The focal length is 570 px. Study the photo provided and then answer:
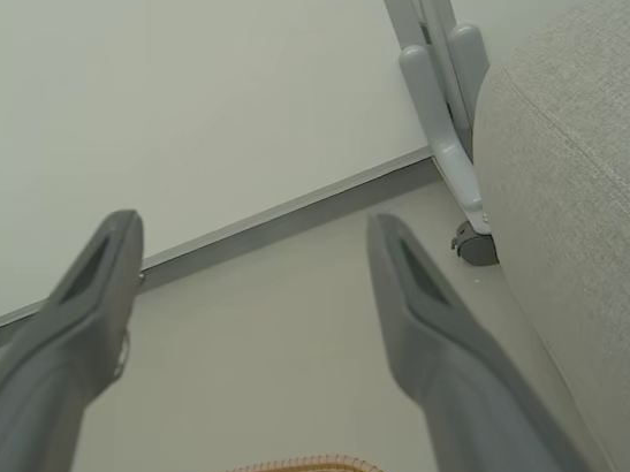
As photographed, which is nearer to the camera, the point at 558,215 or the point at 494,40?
the point at 558,215

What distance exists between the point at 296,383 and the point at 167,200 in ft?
1.13

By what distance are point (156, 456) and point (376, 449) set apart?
0.963 feet

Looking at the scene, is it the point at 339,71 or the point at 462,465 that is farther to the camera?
the point at 339,71

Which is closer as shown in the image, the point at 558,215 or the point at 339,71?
the point at 558,215

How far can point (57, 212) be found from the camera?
2.831ft

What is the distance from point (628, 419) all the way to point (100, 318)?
33.3 cm

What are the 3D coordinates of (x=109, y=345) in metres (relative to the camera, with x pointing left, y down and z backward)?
(0.032, 0.017, -0.087)

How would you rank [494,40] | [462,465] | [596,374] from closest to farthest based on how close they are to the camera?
[462,465]
[596,374]
[494,40]

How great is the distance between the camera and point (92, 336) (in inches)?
3.26

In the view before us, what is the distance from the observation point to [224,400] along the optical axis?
2.488 feet

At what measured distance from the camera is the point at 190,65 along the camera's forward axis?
74.3cm

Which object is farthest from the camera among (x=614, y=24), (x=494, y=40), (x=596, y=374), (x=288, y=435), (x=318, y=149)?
(x=318, y=149)

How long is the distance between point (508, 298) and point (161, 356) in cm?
49.6

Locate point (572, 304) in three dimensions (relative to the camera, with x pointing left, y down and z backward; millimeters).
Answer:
(-151, 40, -364)

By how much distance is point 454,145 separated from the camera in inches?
32.22

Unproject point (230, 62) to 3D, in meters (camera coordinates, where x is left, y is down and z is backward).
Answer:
(0.114, -0.236, -0.748)

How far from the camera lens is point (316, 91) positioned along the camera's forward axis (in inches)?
31.03

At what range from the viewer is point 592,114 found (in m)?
0.36

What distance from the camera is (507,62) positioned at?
461 mm

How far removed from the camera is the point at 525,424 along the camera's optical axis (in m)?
0.07

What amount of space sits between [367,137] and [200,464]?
19.45 inches

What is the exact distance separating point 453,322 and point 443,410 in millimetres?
13
